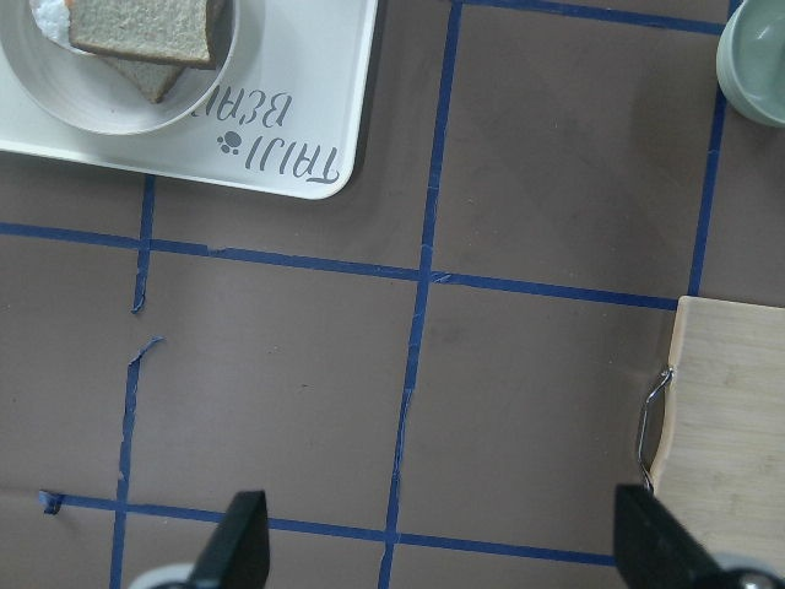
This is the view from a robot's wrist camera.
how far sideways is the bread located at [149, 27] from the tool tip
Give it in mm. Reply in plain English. That's 203 millimeters left.
